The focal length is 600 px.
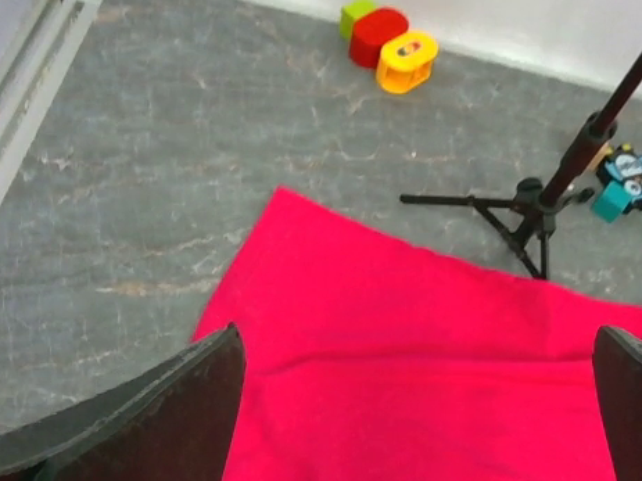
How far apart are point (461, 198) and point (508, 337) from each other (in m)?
0.122

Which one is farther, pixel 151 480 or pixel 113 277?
pixel 113 277

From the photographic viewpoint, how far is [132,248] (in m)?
0.477

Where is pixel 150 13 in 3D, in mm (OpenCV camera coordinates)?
(-156, -213, 607)

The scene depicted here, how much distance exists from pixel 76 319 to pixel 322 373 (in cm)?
17.2

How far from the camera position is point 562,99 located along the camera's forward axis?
0.621 meters

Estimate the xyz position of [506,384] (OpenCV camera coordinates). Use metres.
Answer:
(0.143, 0.112, 0.444)

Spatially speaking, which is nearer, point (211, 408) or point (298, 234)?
point (211, 408)

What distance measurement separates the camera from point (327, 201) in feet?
1.696

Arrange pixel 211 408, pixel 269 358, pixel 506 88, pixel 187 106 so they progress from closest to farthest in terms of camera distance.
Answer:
pixel 211 408, pixel 269 358, pixel 187 106, pixel 506 88

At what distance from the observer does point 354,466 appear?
1.330 ft

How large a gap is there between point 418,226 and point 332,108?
144mm

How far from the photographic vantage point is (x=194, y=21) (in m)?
0.609

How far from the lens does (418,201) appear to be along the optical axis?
52.4 centimetres

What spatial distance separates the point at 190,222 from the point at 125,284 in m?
0.069

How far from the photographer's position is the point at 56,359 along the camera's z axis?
429 millimetres

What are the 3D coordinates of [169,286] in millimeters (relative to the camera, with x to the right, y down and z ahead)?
(-108, 34, 464)

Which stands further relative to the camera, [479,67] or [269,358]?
[479,67]

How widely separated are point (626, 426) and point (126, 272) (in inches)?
15.99

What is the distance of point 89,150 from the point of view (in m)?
0.518

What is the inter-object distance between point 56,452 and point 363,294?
0.399 metres

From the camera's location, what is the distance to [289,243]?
492mm

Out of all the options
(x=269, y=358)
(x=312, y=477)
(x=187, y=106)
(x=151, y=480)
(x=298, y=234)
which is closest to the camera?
(x=151, y=480)
